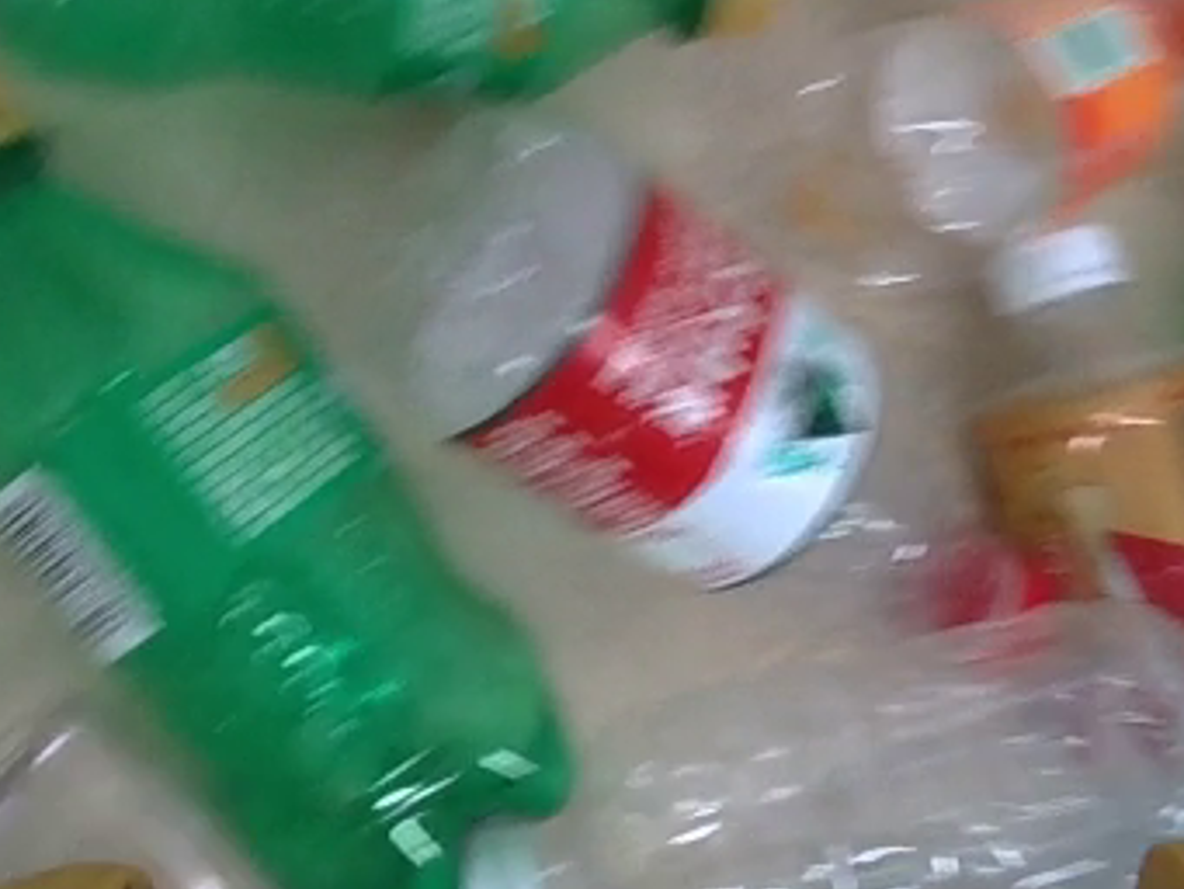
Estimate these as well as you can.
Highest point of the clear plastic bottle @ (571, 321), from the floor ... 7.5 cm
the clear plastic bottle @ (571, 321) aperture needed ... 5.8 cm
